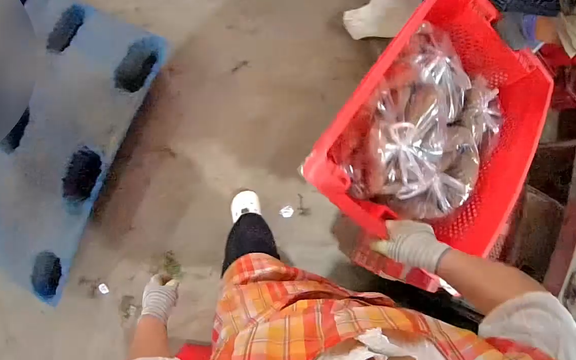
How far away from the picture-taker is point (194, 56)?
1211 mm

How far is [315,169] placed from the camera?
0.493m

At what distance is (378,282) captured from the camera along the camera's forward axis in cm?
120.7

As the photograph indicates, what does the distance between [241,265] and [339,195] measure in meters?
0.302

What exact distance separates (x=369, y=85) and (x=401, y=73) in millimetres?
149

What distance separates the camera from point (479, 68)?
0.699 meters

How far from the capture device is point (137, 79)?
0.995 m

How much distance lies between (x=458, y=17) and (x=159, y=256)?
1.337 meters

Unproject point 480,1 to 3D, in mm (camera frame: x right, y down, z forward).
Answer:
(473, -405, 547)

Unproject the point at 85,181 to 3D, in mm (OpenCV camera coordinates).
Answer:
(-710, 31, 931)

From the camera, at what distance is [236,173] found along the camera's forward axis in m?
1.224

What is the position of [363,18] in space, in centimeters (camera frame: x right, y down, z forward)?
(31.5, -65.0, 112.4)

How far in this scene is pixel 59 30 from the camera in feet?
2.910

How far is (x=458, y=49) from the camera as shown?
0.687 meters

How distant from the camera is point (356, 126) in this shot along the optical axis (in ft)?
1.890
